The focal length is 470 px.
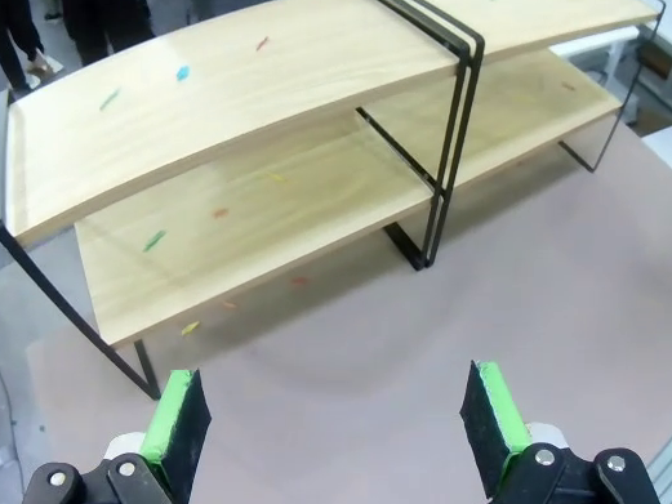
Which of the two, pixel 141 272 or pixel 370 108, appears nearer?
pixel 141 272

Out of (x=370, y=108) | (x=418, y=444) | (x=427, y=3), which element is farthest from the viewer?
(x=370, y=108)

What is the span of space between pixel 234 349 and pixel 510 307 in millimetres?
383

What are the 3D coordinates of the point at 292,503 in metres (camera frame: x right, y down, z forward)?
(-0.049, 0.290, 0.485)

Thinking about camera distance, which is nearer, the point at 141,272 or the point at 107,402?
the point at 141,272

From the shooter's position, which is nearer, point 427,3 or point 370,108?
point 427,3

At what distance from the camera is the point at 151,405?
548mm

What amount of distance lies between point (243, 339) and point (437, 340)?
0.257 m

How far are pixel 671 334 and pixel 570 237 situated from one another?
0.231 meters

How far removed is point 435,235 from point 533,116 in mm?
231

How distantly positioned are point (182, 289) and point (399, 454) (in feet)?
1.029

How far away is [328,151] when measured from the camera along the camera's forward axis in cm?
57.3

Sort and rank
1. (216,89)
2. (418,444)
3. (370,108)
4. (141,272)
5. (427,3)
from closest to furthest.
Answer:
(216,89)
(427,3)
(141,272)
(418,444)
(370,108)

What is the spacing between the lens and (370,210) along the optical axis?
20.32 inches

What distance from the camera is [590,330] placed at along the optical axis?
1.971 feet

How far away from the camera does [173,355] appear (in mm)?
590

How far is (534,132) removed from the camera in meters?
0.591

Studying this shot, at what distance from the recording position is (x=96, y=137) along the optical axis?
1.108ft

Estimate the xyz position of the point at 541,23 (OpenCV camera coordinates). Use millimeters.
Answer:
(222, -246, 431)

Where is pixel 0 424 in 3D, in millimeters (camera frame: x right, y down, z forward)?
(-1165, 604, 1253)

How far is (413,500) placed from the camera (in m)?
0.485

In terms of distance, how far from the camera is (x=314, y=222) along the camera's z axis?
509 millimetres

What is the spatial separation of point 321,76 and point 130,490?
0.348 metres
